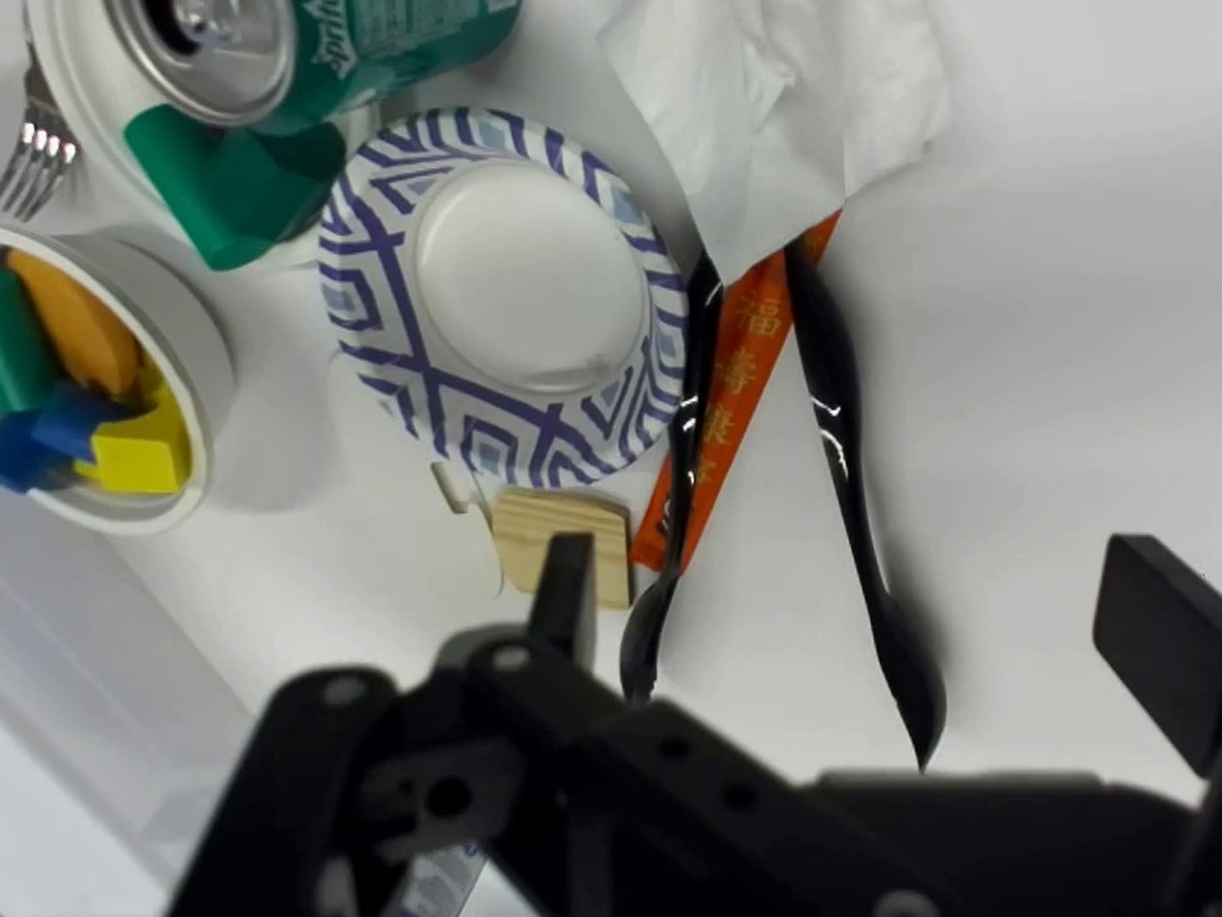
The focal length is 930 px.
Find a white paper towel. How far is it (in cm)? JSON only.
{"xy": [783, 115], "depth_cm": 31.6}
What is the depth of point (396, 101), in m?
0.352
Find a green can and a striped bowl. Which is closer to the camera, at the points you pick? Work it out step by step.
Green can: pixel (393, 51), depth: about 25.2 cm
Striped bowl: pixel (528, 282), depth: about 37.5 cm
Depths: 25.2 < 37.5
Answer: green can
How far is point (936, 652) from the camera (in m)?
0.423
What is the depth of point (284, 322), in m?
0.428
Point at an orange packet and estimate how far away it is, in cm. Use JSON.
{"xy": [737, 369], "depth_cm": 36.7}
